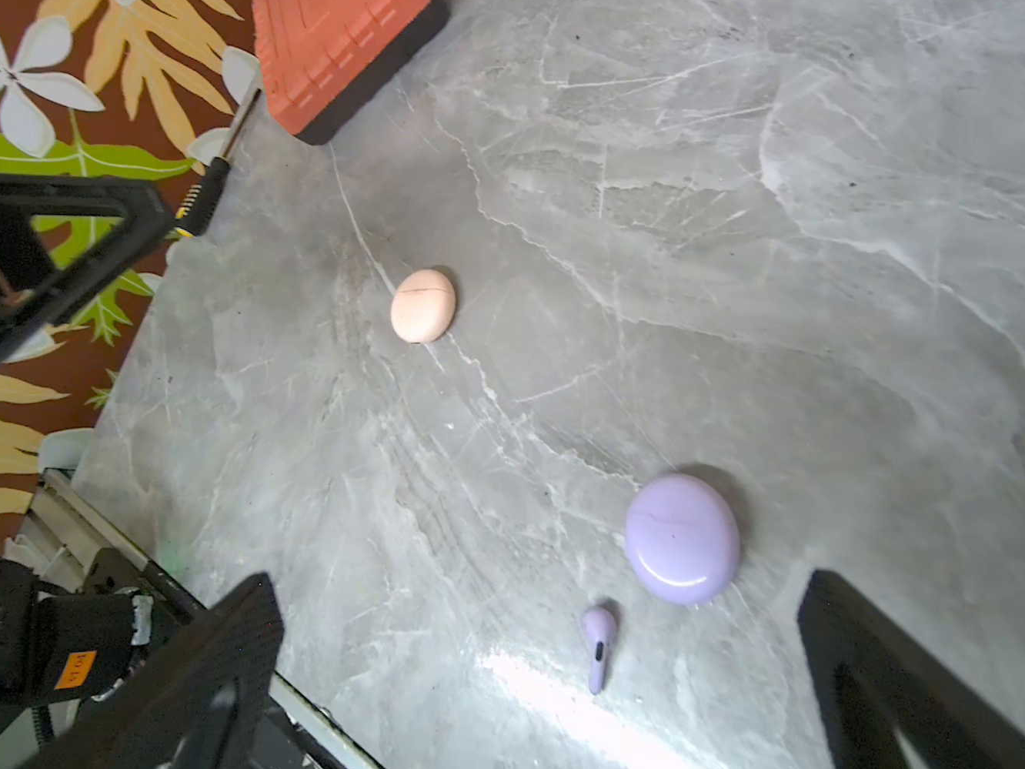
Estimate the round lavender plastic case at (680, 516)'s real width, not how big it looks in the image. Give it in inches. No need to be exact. 2 inches
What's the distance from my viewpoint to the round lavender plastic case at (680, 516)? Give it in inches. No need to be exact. 9 inches
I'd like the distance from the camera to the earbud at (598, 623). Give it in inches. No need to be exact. 9 inches
